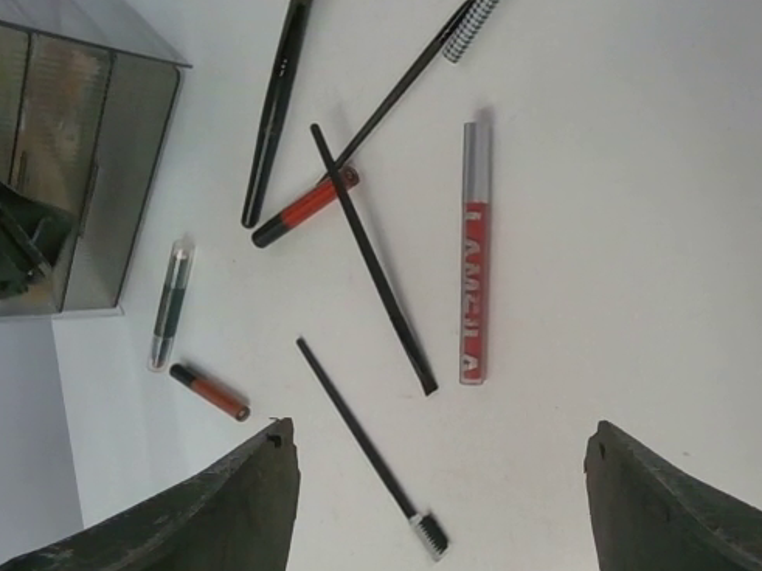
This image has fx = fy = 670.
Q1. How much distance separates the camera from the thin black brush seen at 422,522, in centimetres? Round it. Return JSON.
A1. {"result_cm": 39}

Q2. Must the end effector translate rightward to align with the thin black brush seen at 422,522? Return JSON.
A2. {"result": false}

